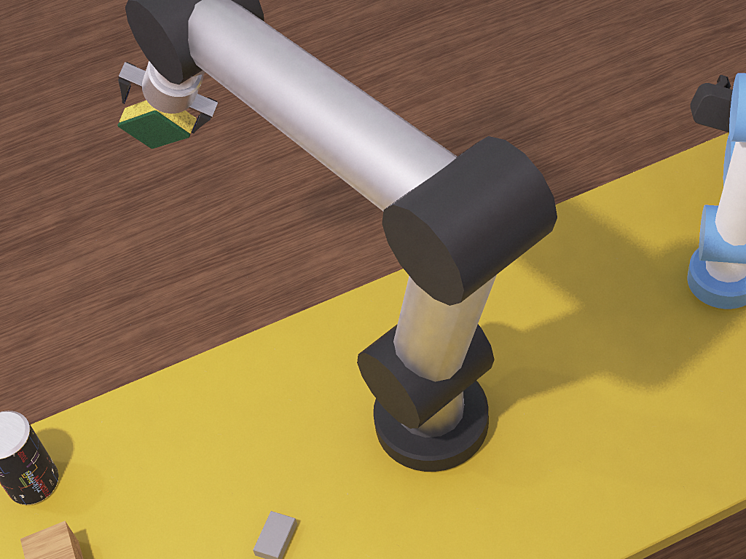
Input: From the camera, how far is the can seen at (24,461) in cm?
Output: approximately 140 centimeters
Input: what depth is the block seen at (275,536) at
(in cm)
Output: approximately 139 centimeters
Input: Depth to the sponge seen at (156,124), please. (in cm)
Output: approximately 162 centimeters
Input: Is the surface at (370,198) at a shallower depth than the surface at (193,193)? (yes/no)
Output: yes
Input: What's the range from the camera to the surface at (108,51) in cm?
Output: approximately 309 centimeters
Input: Identify whichever of the surface at (307,295) and the surface at (135,544) lies farther from the camera.
Output: the surface at (307,295)
Input: I'm trying to tell which is farther from the camera, the surface at (43,412) or the surface at (736,79).
Output: the surface at (43,412)
